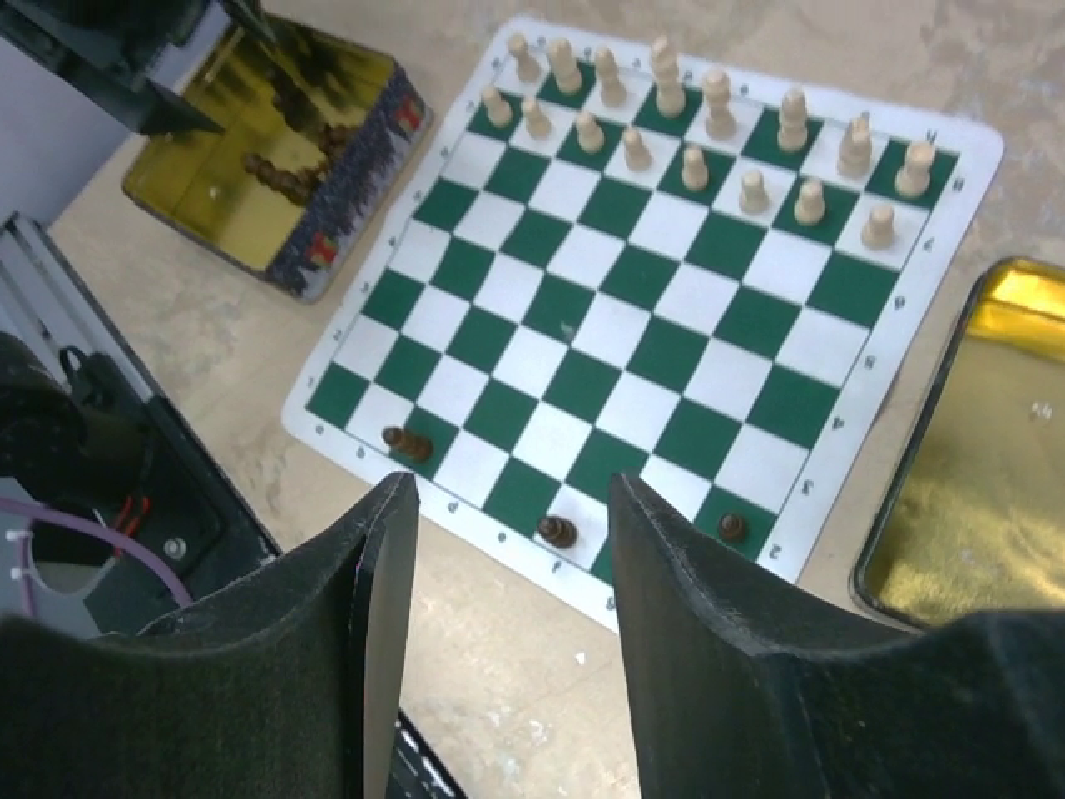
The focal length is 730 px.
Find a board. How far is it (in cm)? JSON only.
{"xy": [596, 325], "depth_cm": 43.2}
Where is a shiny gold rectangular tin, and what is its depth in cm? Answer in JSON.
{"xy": [1047, 506], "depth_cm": 33.3}
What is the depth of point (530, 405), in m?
0.43
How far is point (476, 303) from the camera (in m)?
0.46
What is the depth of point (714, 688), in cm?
6.8
